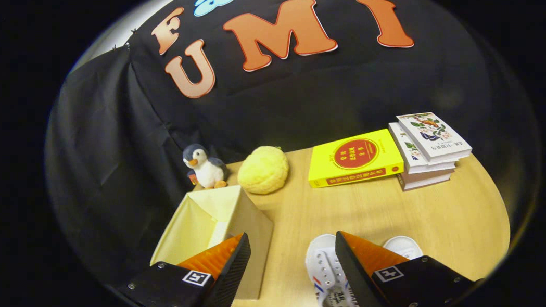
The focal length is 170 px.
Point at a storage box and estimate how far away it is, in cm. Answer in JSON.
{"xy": [216, 214], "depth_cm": 44.4}
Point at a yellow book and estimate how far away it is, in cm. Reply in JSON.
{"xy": [357, 158], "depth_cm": 43.7}
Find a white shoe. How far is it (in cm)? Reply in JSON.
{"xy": [399, 244], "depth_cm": 23.0}
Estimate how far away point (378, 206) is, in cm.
35.5
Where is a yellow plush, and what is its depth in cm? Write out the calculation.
Location: (265, 167)
Opposite edges: (239, 170), (288, 170)
Size in pixels = 288 − 239 = 49 px
True size ≈ 14.7 cm
Depth = focal length × true size ÷ size in pixels = 170 × 14.7 ÷ 49 = 51.0 cm
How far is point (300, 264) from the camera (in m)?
0.309
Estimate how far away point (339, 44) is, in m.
0.415
